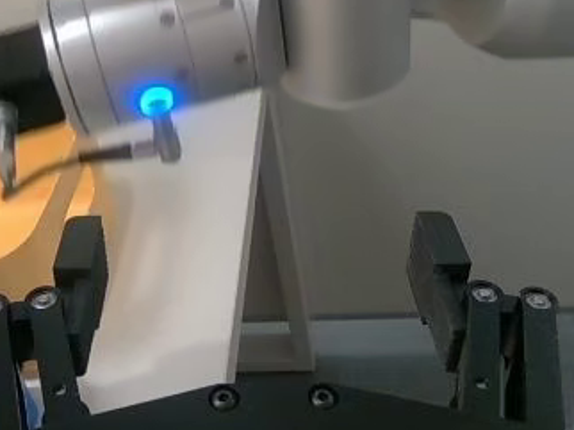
Of the point at (227, 354) and the point at (287, 198), the one with the larger depth is the point at (287, 198).
The distance from the camera to the point at (278, 193) comes out to 102 cm.
The point at (453, 266) sits 17 cm from the camera.
